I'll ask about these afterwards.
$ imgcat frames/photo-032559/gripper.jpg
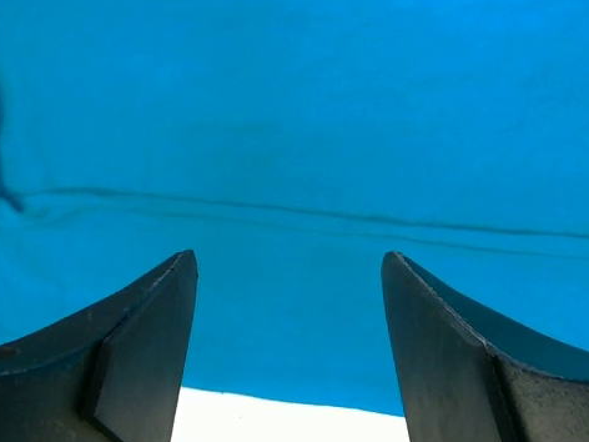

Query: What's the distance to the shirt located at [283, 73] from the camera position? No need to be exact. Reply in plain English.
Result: It's roughly 24 cm from the lens.
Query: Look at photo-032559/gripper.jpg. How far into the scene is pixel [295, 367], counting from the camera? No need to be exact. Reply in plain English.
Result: I'd say 28 cm.
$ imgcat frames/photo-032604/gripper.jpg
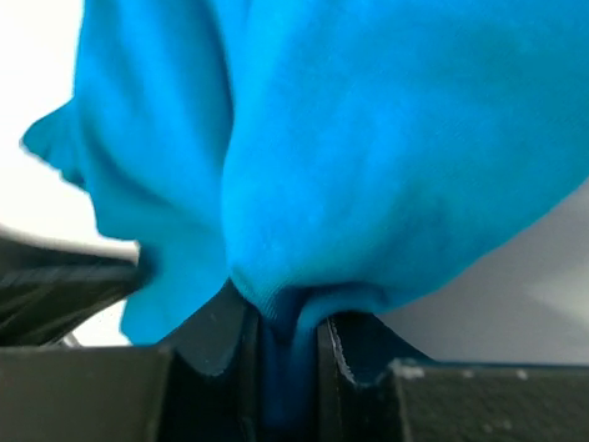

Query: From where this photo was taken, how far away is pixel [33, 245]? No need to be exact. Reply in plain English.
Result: About 19 cm from the camera.
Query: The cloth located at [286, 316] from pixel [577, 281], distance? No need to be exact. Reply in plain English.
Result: Best guess: 7 cm.
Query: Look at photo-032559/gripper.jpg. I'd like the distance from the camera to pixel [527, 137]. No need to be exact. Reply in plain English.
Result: Looks like 25 cm.
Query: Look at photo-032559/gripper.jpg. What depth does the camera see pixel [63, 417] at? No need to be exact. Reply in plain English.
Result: About 7 cm from the camera.
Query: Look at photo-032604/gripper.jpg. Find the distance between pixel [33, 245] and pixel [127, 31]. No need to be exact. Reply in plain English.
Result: It's about 9 cm.
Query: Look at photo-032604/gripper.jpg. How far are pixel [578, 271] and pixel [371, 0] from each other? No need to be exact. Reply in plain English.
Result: Straight line: 8 cm.
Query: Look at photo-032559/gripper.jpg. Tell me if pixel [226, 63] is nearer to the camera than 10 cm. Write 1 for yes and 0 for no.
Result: 0
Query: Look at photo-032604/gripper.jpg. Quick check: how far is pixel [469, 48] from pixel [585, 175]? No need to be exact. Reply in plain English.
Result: That's roughly 4 cm.
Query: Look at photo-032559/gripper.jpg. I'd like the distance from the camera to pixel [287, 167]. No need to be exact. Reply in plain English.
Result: About 25 cm.
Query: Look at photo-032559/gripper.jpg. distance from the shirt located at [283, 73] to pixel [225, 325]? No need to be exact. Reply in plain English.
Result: Roughly 14 cm in a straight line.
